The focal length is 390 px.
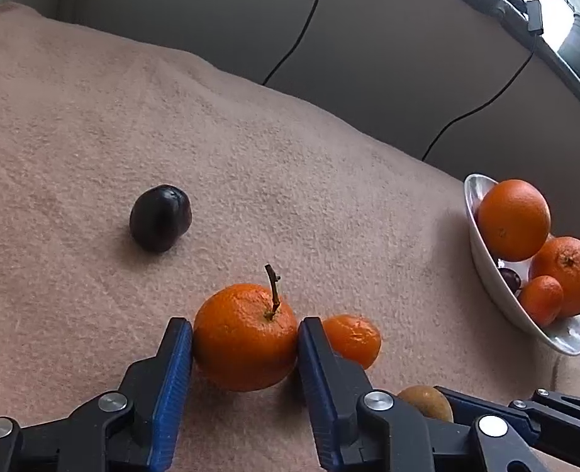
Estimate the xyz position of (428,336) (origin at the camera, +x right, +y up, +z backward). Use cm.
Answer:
(7.9, -5.6, -20.4)

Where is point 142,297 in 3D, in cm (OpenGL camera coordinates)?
(-5.6, -2.4, -13.8)

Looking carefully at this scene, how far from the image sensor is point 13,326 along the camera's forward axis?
0.104 meters

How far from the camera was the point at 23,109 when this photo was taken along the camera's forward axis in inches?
6.31

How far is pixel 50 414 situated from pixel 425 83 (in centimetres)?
48.3

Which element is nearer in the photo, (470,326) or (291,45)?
(470,326)

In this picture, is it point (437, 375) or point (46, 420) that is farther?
point (437, 375)

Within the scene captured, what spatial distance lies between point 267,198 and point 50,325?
13.0cm

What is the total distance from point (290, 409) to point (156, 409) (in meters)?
0.078

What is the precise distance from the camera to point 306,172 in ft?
0.780

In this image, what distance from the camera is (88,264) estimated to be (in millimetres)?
134

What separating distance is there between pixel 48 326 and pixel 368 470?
0.359 feet

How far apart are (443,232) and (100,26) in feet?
1.356

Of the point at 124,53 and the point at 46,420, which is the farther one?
the point at 124,53

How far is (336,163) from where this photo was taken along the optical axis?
0.261 meters

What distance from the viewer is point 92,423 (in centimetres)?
6.7

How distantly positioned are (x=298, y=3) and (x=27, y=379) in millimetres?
401

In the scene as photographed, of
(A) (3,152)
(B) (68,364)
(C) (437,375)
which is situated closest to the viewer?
(B) (68,364)

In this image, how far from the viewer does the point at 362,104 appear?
1.482ft

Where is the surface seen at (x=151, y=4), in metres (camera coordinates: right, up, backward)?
(-0.144, 0.253, -0.346)

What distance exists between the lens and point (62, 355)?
0.356ft

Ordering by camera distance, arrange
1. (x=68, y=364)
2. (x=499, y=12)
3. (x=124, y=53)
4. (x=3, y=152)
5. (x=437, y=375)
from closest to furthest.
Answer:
(x=68, y=364) → (x=3, y=152) → (x=437, y=375) → (x=124, y=53) → (x=499, y=12)

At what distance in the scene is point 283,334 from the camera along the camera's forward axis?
4.73 inches
